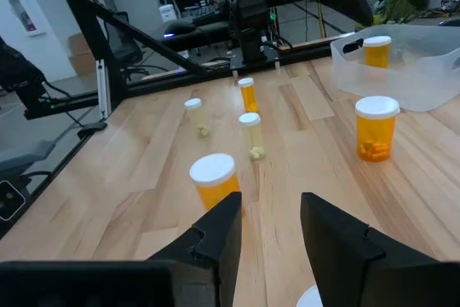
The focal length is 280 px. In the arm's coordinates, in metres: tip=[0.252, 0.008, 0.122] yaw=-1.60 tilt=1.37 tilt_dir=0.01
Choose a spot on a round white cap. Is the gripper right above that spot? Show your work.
Round white cap: pixel (213, 169)
Going straight down, the gripper lands: below the image
Offset right in the image ~ -0.060 m
Offset up in the image ~ 0.134 m
Image right, in the arm's axes = (cos(yaw), sin(yaw)) = (cos(-1.60), sin(-1.60)) = (-0.029, -1.000)
Image up, in the arm's axes = (-sin(yaw), cos(yaw)) = (1.000, -0.029)
Move = offset right * image right + offset up * image up = -0.060 * (-0.029, -1.000) + 0.134 * (1.000, -0.029) = (0.136, 0.056) m
Target = tip + move = (0.252, 0.008) + (0.136, 0.056) = (0.388, 0.064) m
Distance to move = sqrt(0.136**2 + 0.056**2) = 0.147 m
Lined up (within 0.02 m)? 0.147 >= 0.02, so no
